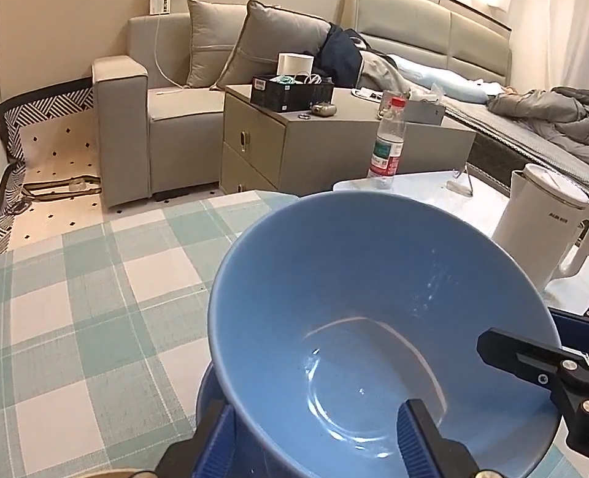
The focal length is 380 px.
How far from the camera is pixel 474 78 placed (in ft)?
8.724

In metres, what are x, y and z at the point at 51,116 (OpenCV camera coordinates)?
(-1.244, -0.693, 1.590)

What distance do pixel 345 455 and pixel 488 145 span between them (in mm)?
1640

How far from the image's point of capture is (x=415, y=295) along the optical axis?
0.216 metres

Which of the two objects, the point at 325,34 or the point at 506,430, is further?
the point at 325,34

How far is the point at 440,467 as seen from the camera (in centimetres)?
7.1

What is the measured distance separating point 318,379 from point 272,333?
0.123 ft

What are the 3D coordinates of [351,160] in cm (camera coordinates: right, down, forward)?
(14.4, -20.7, 95.5)

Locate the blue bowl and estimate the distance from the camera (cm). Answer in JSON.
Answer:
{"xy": [370, 331], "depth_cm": 21.6}

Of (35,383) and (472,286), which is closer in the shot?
(472,286)

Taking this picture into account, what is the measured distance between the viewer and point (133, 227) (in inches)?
18.88

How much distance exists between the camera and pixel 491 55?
2648 millimetres

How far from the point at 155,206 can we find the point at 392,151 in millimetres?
931

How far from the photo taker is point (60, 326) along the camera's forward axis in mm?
325

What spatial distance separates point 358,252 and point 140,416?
8.41 inches

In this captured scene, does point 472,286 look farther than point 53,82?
No

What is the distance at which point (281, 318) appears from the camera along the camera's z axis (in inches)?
7.41

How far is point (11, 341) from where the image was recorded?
29.7cm
